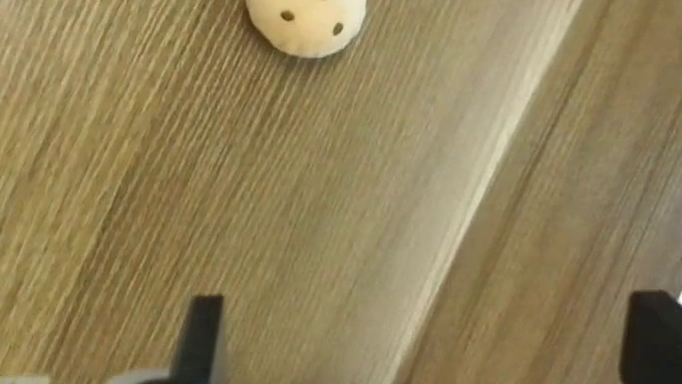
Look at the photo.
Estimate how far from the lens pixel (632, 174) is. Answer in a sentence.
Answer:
In this image, the depth of pixel (632, 174) is roughly 0.442 m.
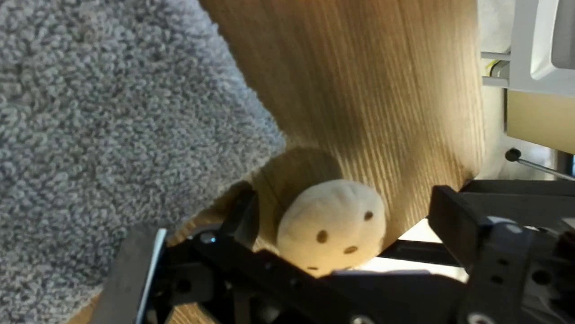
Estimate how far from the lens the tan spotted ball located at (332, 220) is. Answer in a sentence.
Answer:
In this image, the depth of the tan spotted ball located at (332, 220) is roughly 0.173 m.
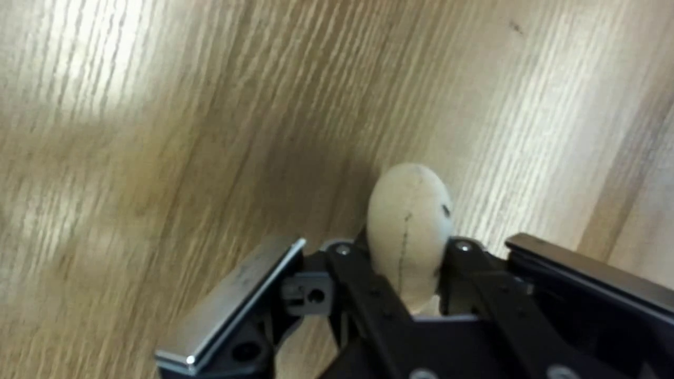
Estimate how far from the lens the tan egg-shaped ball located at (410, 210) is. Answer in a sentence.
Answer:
In this image, the depth of the tan egg-shaped ball located at (410, 210) is roughly 0.135 m.
